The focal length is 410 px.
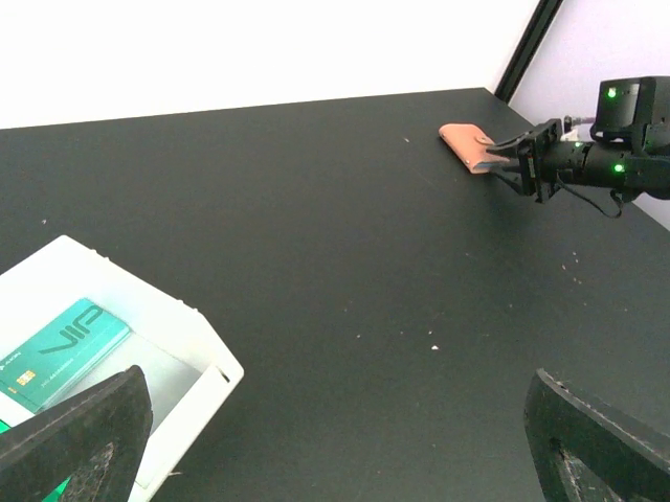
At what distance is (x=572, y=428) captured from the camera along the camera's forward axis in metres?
0.076

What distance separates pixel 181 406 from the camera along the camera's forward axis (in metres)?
0.294

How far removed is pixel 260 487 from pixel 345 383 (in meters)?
0.111

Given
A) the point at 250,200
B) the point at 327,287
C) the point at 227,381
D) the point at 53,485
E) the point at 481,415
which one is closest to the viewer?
the point at 53,485

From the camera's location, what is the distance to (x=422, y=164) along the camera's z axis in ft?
2.075

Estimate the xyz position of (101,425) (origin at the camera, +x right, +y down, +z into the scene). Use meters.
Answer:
(-0.044, 0.032, 0.075)

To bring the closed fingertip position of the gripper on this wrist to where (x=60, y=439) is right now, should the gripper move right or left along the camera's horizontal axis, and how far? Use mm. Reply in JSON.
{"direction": "left", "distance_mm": 45}

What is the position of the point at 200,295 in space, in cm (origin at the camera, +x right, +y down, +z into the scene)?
(-13.5, 4.1, 40.8)

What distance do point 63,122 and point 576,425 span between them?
0.680m

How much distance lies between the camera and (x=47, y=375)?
1.046 feet

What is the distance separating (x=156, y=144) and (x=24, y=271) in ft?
0.947

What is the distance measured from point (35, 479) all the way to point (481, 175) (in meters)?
0.663

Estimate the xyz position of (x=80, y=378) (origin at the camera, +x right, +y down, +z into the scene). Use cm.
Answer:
(-20.7, 10.0, 32.8)

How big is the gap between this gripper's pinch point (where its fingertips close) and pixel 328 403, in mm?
281

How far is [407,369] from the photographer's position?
1.297 ft

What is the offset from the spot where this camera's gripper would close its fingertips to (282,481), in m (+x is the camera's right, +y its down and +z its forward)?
(-0.042, 0.141, 0.216)

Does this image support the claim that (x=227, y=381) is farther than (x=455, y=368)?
No

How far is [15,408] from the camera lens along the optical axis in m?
0.251

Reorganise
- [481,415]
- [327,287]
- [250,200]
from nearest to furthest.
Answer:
[481,415] < [327,287] < [250,200]

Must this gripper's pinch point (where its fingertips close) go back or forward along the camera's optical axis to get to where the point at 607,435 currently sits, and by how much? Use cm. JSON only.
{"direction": "back", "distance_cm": 2.9}

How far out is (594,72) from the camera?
751 millimetres

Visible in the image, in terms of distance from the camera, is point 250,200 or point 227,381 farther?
point 250,200

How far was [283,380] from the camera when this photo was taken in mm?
365

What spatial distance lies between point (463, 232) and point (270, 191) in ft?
0.846

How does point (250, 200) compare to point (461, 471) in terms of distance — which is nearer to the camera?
point (461, 471)

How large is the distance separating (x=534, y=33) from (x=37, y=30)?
83.8cm

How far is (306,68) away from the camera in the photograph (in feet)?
2.220
